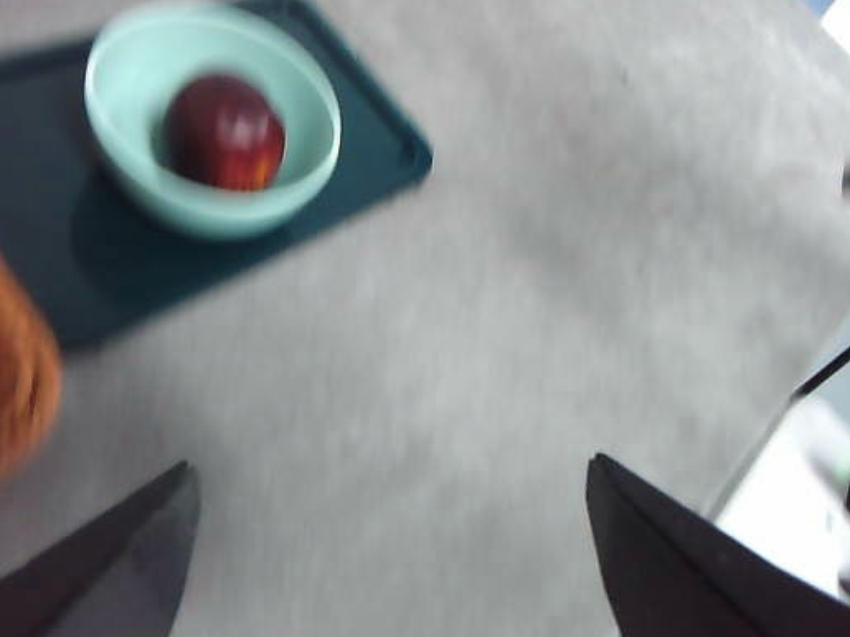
the red apple measured width = 57 mm
distance from the bowl near <160, 43> to the red apple near <223, 129> = 75 mm
the bowl depth (from camera) = 391 mm
